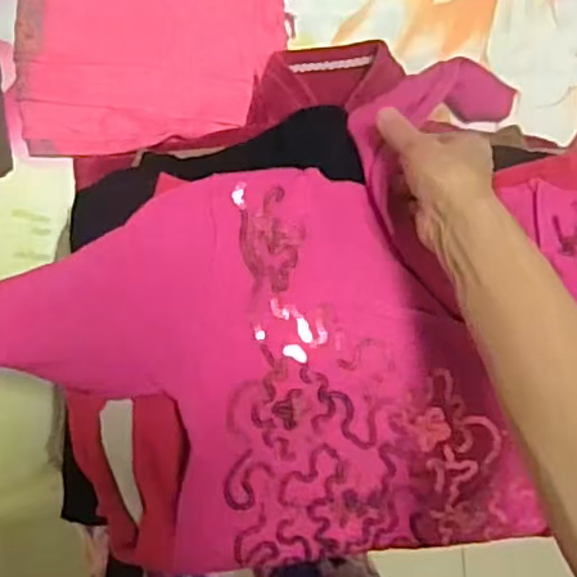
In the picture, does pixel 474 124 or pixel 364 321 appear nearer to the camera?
pixel 364 321

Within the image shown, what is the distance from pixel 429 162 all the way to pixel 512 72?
10.63 inches

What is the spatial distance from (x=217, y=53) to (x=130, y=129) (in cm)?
10.2

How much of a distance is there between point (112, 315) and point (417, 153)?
0.231m

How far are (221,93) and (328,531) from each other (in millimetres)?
364

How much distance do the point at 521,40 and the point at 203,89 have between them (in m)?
0.305

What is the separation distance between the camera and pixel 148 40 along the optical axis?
60.8cm

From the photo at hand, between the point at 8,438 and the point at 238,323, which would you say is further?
the point at 8,438

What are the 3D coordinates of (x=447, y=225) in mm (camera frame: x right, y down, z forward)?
(95, -40, 447)

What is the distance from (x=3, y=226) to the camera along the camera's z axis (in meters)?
0.606

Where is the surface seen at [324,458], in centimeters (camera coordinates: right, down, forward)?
(2.3, 11.9, 53.6)

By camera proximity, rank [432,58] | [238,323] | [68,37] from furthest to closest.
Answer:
1. [432,58]
2. [68,37]
3. [238,323]

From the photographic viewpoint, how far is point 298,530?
550 mm

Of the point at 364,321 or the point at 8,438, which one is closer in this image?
the point at 364,321

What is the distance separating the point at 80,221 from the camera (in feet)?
1.745

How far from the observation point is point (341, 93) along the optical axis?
61.7 cm

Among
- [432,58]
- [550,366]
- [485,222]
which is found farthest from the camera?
[432,58]

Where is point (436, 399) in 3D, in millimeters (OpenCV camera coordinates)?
(101, 75, 530)

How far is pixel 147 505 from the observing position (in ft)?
1.641

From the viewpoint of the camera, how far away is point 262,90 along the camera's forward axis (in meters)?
0.604

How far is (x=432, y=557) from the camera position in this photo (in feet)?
4.389

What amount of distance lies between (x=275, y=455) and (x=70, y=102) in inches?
13.50

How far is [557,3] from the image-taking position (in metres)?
0.688
